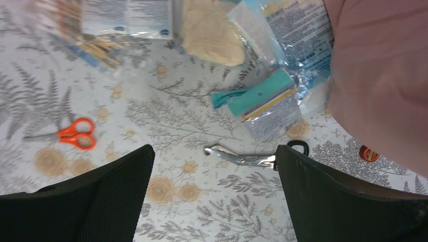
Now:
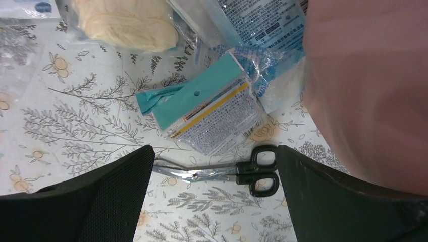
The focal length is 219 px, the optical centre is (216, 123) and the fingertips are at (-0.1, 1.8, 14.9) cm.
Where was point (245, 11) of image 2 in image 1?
[293, 43]
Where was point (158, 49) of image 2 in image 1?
[231, 64]
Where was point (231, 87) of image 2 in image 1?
[285, 90]
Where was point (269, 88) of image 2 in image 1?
[306, 95]
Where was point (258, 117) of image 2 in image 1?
[297, 116]
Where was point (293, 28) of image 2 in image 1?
[324, 57]
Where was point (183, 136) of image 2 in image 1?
[249, 122]
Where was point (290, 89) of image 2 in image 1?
[319, 99]
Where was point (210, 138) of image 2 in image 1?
[265, 126]
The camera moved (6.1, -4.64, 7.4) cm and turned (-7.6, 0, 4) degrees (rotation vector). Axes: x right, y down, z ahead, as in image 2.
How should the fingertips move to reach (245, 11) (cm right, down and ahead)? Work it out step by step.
Match in image 1: (293, 43)
Lens distortion: small
Without the rotation = (293, 43) rotated by (7.6, 0, -4) degrees = (291, 3)
Parallax in x = 291 - 245 = 46 px
Pixels from centre = 291 - 216 = 75 px
Depth = (focal length * move right - pixels from centre * move ahead) / parallax = (219 * 6.1 - 75 * 7.4) / 46 = (1335.9 - 555) / 46 = 780.9 / 46 = 17.0 cm
Right of the camera = (x - centre x) * depth / focal length = (245 - 216) * 17.0 / 219 = 2.3 cm
Down from the camera = (y - centre y) * depth / focal length = (11 - 123) * 17.0 / 219 = -8.7 cm
Offset = (right, down, depth) - fingertips = (2.3, -8.7, 17.0) - (-0.1, 1.8, 14.9) = (2.4, -10.5, 2.1) cm
If I closed now, would that point be between the fingertips? no
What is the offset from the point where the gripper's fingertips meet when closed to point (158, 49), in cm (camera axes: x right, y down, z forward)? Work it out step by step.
Match in image 1: (231, 64)
Lens distortion: small
Without the rotation = (231, 64) rotated by (7.6, 0, -4) degrees = (226, 31)
Parallax in x = 226 - 158 = 68 px
Pixels from centre = 226 - 216 = 10 px
Depth = (focal length * move right - pixels from centre * move ahead) / parallax = (219 * 6.1 - 10 * 7.4) / 68 = (1335.9 - 74) / 68 = 1261.9 / 68 = 18.6 cm
Right of the camera = (x - centre x) * depth / focal length = (158 - 216) * 18.6 / 219 = -4.9 cm
Down from the camera = (y - centre y) * depth / focal length = (49 - 123) * 18.6 / 219 = -6.3 cm
Offset = (right, down, depth) - fingertips = (-4.9, -6.3, 18.6) - (-0.1, 1.8, 14.9) = (-4.8, -8.1, 3.7) cm
If I closed now, would that point be between the fingertips? no
